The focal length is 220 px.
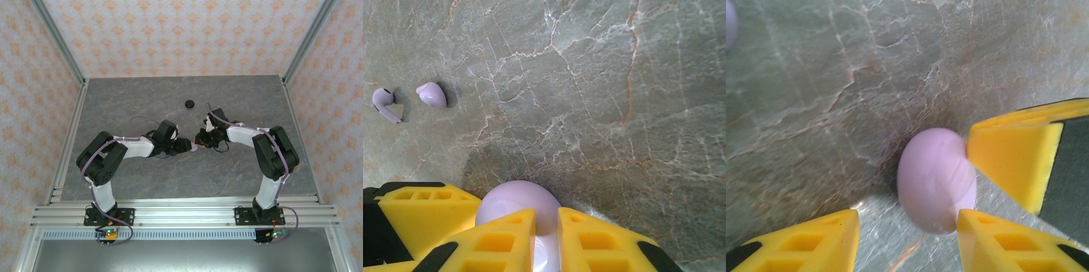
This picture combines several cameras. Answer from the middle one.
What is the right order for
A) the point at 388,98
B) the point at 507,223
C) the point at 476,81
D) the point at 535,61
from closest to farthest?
the point at 507,223 < the point at 535,61 < the point at 476,81 < the point at 388,98

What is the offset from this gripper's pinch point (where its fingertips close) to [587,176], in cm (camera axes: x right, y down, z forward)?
(1.7, -1.7, 0.2)

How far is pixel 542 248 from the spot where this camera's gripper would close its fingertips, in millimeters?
15

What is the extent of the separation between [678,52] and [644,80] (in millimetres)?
12

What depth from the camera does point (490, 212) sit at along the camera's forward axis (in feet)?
0.355

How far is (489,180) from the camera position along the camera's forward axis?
0.139 meters

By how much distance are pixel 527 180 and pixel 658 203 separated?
0.211 ft

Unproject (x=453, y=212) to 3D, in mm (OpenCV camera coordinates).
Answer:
(-59, 50, 141)

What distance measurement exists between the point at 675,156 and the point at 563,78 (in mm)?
50

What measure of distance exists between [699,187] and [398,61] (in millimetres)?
210

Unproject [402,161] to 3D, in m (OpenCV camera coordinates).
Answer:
(-0.145, 0.028, 0.220)

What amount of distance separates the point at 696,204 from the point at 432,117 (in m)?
0.166

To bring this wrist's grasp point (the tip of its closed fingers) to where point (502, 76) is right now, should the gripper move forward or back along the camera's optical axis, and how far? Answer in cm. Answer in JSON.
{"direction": "forward", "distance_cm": 1.8}

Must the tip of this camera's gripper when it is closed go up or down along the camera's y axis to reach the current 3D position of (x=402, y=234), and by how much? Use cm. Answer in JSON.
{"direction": "down", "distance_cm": 2.7}

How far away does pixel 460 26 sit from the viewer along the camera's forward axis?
120mm

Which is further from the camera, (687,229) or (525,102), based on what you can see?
(525,102)

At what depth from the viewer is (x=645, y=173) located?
0.081 metres

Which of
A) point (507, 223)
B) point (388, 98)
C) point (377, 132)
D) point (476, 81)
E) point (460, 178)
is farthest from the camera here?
point (377, 132)

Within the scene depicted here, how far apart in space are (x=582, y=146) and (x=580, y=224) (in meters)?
0.032

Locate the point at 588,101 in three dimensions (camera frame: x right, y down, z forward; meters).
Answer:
(0.016, -0.013, 0.087)

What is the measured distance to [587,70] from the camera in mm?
84

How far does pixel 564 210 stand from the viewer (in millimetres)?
85

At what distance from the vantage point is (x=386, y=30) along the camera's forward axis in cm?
17.3

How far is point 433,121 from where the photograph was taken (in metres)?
0.163

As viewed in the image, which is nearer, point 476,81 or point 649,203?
point 649,203

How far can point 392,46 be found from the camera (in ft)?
0.565

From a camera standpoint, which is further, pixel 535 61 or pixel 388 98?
pixel 388 98
